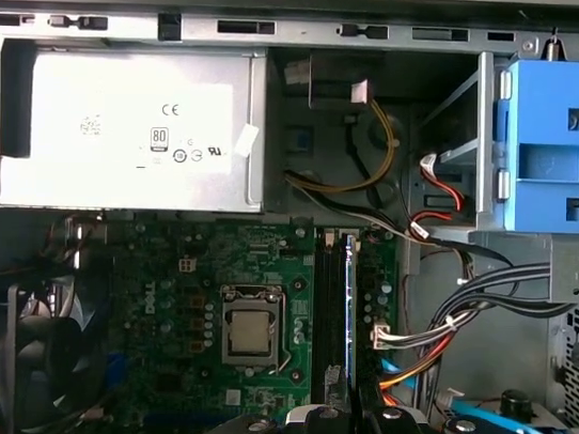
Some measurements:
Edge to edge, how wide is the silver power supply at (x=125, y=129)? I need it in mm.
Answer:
Somewhere near 75 millimeters.
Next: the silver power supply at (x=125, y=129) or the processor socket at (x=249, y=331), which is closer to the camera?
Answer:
The silver power supply is closer to the camera.
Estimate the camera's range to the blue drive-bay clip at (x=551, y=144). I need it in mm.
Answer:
It's 198 millimeters away.
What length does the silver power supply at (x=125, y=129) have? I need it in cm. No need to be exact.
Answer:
11 centimeters, roughly.
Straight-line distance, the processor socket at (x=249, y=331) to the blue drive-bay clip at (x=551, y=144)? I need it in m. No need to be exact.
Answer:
About 0.26 meters.
